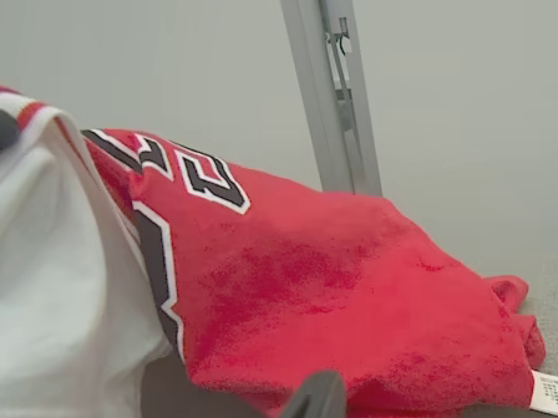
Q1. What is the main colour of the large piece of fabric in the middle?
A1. Red

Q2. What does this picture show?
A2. A close-up of crumpled fabric with black and white lettering or markings, next to some white cloth, in front of a plain pale grey surface with a metal strip.

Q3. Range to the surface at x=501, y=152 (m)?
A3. 0.679

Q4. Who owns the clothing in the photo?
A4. Can't tell from the photo

